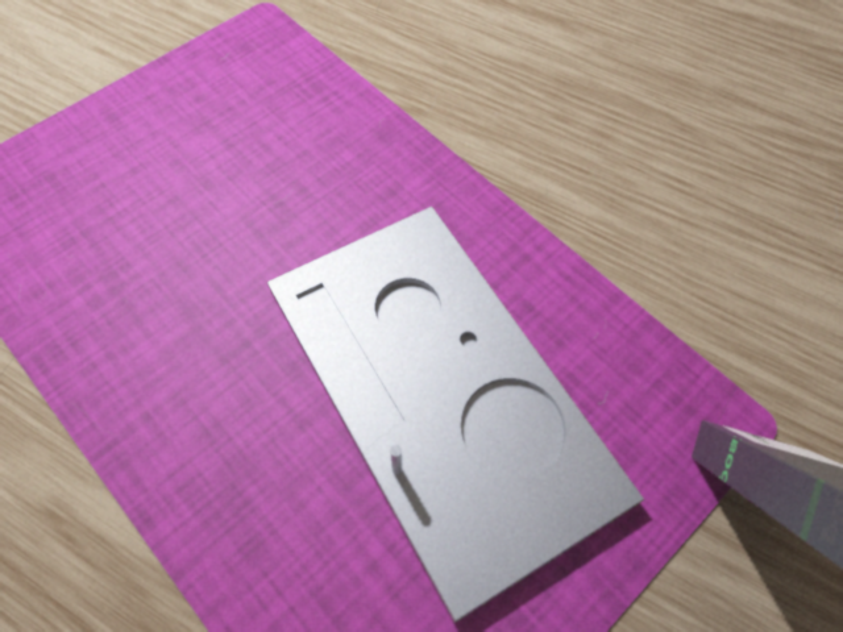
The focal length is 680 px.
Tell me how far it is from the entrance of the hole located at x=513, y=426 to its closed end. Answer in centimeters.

0.4 cm.

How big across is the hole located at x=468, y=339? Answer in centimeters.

0.8 cm.

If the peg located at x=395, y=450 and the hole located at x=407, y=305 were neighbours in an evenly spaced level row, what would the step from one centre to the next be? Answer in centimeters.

7.4 cm.

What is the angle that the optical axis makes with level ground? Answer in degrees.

62°.

